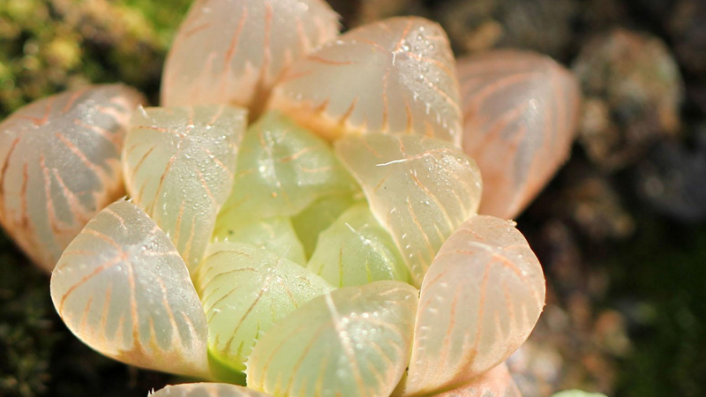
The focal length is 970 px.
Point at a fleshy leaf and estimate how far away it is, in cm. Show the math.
Pixel: (376, 82)
Edge pixels: (274, 91), (455, 77)
Apparent span = √((455 - 274)² + (91 - 77)²) = 182 px
Physical span ≈ 1.1 cm
Depth = focal length · physical span / apparent span = 970 · 1.1 / 182 = 5.9 cm
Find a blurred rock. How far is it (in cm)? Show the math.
Pixel: (626, 96)
Edge pixels: (617, 168), (633, 33)
Apparent span = √((633 - 617)² + (168 - 33)²) = 136 px
Physical span ≈ 1.1 cm
Depth = focal length · physical span / apparent span = 970 · 1.1 / 136 = 7.8 cm
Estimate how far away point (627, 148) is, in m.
0.075
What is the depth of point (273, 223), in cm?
5.9
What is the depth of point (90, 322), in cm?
5.2
